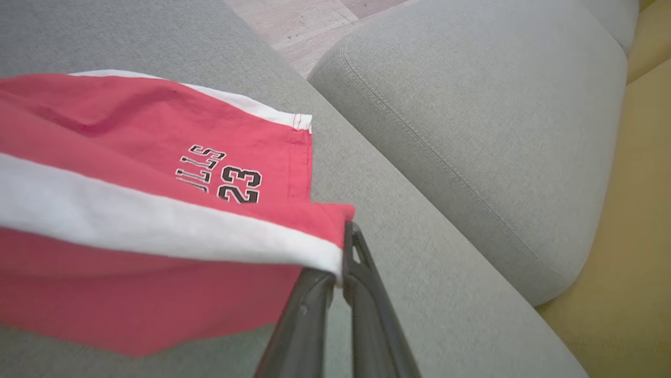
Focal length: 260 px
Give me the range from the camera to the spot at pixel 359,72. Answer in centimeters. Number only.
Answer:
38.7
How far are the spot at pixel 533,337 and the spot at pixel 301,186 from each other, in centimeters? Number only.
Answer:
30.7
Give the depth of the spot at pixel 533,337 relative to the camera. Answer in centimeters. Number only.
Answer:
28.4
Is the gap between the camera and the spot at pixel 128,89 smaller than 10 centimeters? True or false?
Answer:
false
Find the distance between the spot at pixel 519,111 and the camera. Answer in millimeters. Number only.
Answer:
426
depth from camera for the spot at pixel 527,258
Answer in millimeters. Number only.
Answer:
379
